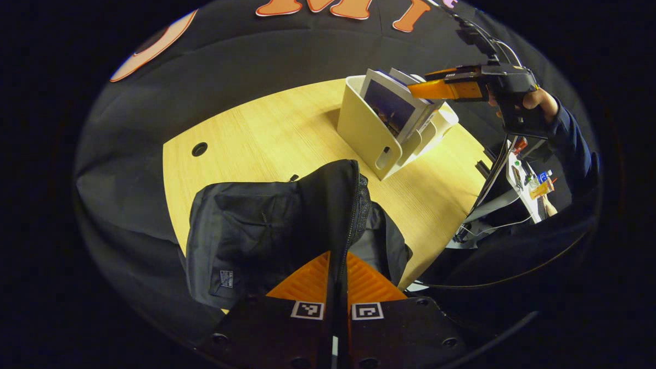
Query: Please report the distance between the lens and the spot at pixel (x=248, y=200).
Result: approx. 30.7 cm
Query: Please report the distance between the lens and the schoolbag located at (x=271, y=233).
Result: approx. 30.4 cm
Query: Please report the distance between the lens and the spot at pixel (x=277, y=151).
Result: approx. 45.7 cm
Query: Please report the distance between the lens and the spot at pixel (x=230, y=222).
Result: approx. 29.6 cm
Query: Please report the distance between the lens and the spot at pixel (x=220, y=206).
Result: approx. 29.7 cm
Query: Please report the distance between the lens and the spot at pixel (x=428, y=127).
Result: approx. 42.3 cm
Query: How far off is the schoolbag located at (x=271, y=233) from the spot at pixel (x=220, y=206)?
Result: approx. 11.9 cm
